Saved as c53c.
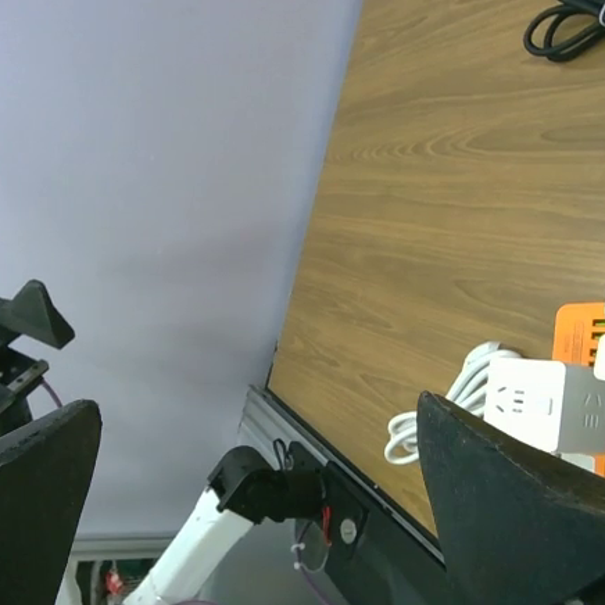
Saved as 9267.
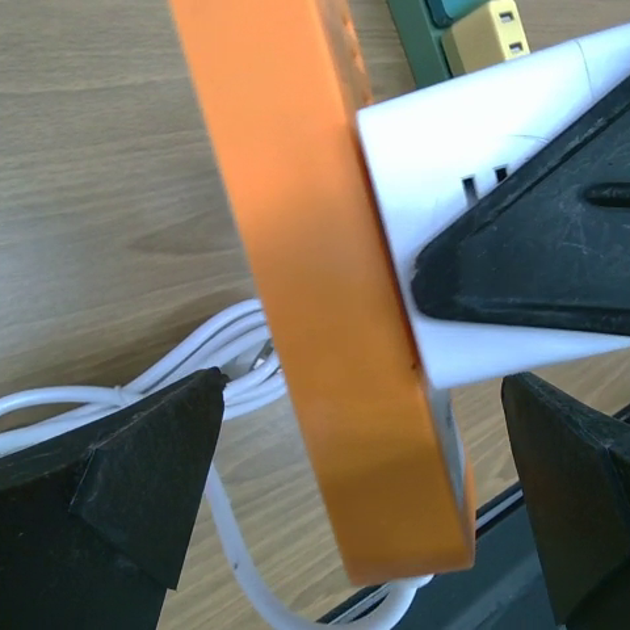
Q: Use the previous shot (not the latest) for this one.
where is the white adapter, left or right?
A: right
